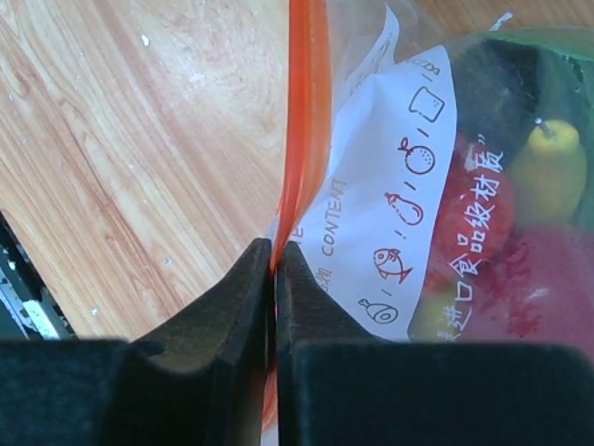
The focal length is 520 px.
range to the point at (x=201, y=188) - 12 in
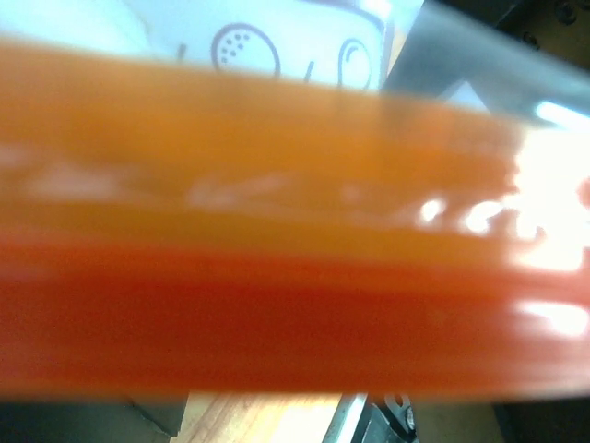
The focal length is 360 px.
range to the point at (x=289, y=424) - 7 in
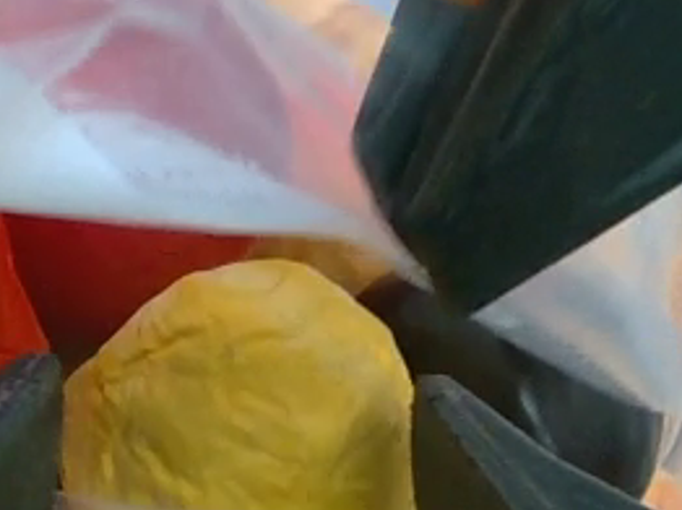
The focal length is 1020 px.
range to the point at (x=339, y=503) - 5 in
